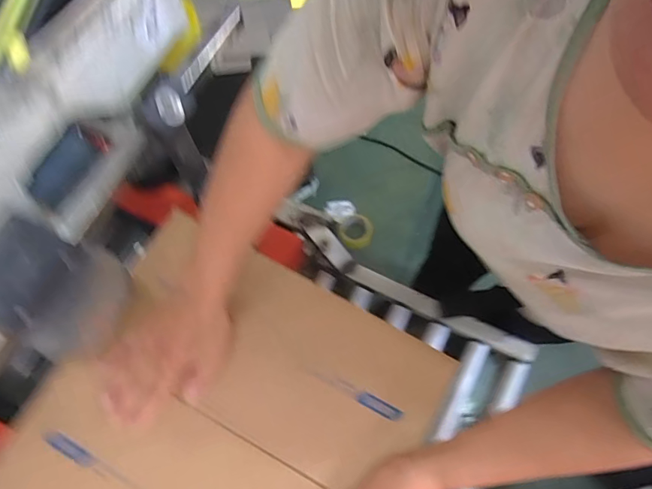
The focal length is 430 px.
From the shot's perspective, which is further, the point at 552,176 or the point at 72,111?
the point at 72,111

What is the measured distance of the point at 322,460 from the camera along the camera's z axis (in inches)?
16.19

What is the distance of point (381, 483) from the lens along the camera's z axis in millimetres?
380

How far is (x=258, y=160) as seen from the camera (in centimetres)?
37.8

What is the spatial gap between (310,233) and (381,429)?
0.456 metres

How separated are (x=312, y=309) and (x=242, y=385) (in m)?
0.108

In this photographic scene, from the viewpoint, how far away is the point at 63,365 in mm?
438

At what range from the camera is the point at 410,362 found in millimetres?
441

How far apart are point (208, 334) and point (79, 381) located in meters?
0.134

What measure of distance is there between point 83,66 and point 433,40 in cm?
35.2

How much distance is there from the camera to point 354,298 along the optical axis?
0.767m

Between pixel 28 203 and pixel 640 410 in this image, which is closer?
pixel 640 410

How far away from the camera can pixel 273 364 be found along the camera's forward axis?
0.446m

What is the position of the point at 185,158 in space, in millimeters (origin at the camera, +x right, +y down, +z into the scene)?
(-160, -96, 521)

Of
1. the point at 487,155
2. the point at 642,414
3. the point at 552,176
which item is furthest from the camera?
the point at 642,414

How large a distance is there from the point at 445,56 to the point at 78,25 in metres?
0.370

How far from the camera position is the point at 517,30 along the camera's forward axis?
0.650 ft

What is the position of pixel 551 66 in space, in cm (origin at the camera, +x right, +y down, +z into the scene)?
(10.1, -7.8, 19.7)

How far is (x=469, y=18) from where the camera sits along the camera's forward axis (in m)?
0.207

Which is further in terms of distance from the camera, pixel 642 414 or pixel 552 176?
pixel 642 414

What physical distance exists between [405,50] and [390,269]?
3.666 ft

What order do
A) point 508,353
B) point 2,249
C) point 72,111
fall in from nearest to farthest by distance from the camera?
point 2,249, point 72,111, point 508,353

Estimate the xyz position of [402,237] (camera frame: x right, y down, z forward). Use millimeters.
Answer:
(249, -16, 1383)
